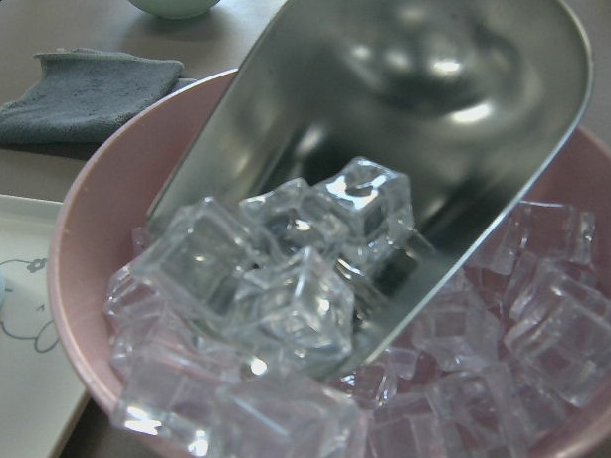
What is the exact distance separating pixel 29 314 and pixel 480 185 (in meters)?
0.229

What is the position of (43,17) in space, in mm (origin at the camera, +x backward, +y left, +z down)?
(-512, 292, -236)

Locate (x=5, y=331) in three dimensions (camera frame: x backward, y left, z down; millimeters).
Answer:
(-235, 154, 53)

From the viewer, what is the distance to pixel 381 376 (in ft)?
0.512

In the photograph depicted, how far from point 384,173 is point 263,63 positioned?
0.058 metres

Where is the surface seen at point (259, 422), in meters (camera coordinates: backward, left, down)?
(-0.123, 0.012, 0.052)

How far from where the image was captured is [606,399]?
0.126 m

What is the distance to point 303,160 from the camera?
17.7 centimetres

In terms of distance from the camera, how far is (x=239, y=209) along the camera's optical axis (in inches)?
5.60

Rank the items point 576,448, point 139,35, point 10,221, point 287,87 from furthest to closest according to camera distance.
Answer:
point 139,35 → point 10,221 → point 287,87 → point 576,448

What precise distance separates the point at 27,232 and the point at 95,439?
0.145 m

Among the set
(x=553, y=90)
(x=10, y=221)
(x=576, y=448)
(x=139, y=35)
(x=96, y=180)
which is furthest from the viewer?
(x=139, y=35)

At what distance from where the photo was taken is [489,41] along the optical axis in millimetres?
156

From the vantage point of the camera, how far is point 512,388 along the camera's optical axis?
14.4 centimetres

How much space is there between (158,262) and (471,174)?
10.8 cm

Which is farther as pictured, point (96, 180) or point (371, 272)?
point (96, 180)

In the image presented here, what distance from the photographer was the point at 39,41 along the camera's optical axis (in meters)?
0.471

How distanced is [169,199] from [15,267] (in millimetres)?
159

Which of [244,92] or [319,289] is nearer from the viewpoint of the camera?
[319,289]

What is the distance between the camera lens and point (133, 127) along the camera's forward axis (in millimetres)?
208

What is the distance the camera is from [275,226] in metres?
0.142

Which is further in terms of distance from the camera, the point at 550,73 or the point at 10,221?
the point at 10,221

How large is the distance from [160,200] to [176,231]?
0.090 ft
